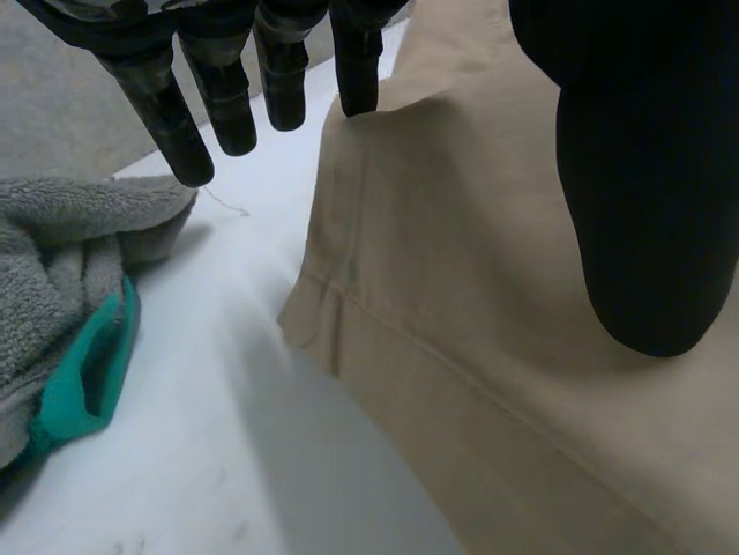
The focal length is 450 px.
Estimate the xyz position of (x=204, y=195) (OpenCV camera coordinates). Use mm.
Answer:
(-142, -73, 388)

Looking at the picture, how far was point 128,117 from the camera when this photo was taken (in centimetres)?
59.0

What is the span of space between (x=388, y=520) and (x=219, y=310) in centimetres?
15.4

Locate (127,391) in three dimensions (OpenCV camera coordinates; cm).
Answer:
(-12.1, 5.5, 22.3)

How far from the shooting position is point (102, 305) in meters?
0.233

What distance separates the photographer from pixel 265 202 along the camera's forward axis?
13.34 inches

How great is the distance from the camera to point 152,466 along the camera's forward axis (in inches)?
7.25

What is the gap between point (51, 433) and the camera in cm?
20.0

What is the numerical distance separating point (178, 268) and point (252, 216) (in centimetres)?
6.3

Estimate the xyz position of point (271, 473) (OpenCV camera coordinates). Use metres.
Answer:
(-0.036, 0.071, 0.166)

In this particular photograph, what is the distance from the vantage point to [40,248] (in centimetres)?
24.6

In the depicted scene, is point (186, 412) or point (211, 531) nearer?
point (211, 531)

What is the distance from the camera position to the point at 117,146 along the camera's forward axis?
59.8cm

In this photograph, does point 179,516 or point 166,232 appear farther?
point 166,232

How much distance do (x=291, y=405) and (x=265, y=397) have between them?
15mm

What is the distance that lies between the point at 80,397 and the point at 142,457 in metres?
0.042

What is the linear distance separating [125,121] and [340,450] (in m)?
0.593

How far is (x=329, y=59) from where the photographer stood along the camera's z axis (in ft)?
2.206

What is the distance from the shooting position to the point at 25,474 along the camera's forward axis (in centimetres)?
19.9

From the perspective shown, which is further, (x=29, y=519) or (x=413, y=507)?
(x=29, y=519)

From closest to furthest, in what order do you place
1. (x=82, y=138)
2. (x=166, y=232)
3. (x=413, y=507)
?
(x=413, y=507)
(x=166, y=232)
(x=82, y=138)

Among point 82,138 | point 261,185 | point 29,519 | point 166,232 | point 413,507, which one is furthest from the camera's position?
point 82,138
